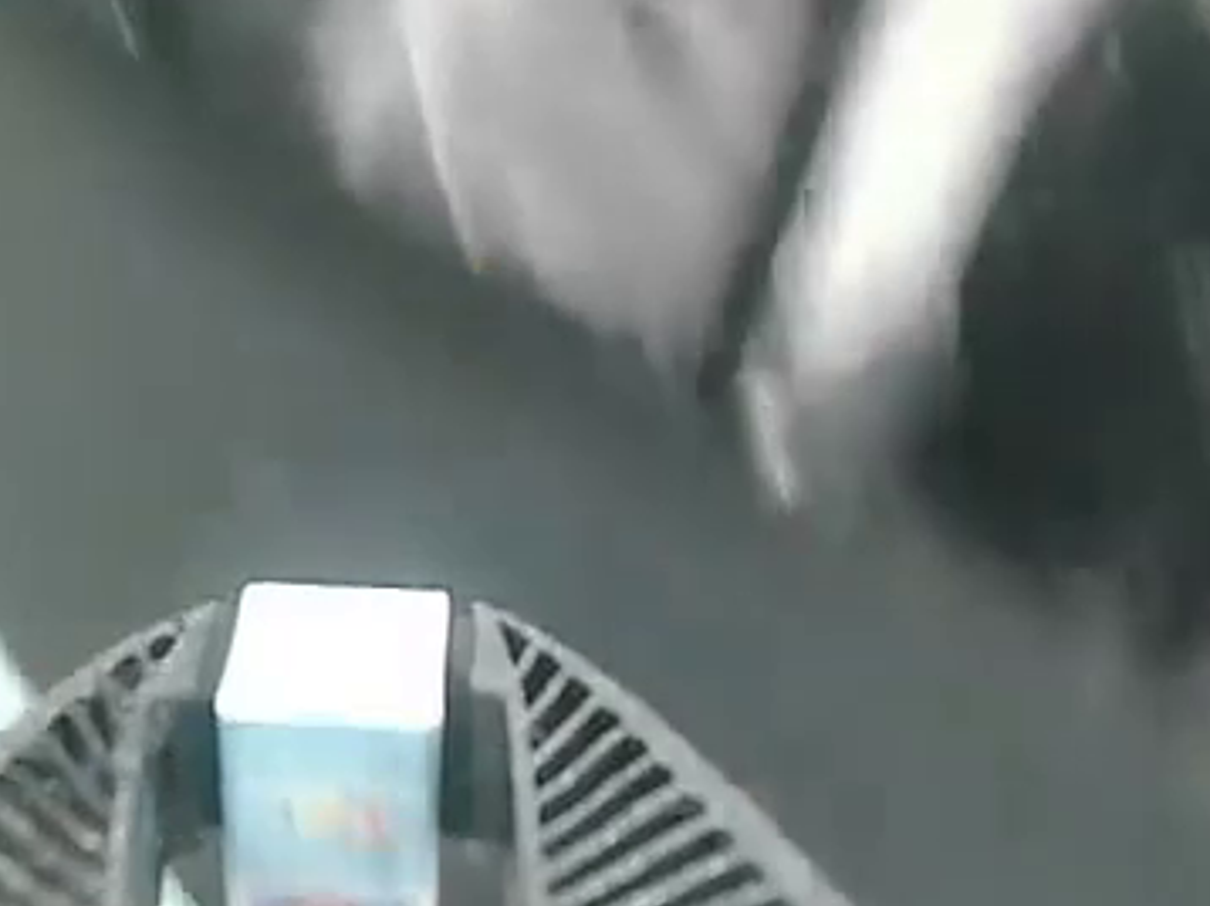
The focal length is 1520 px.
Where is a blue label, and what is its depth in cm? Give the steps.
Location: (336, 894)
Endpoints: (227, 898), (437, 905)
Span in pixels = √((437 - 227)² + (905 - 898)²) = 210 px
True span ≈ 1.7 cm
Depth = focal length × true span / span in pixels = 1520 × 1.7 / 210 = 12.3 cm
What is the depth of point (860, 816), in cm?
41.3
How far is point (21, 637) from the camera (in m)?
0.382
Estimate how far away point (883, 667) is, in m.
0.452
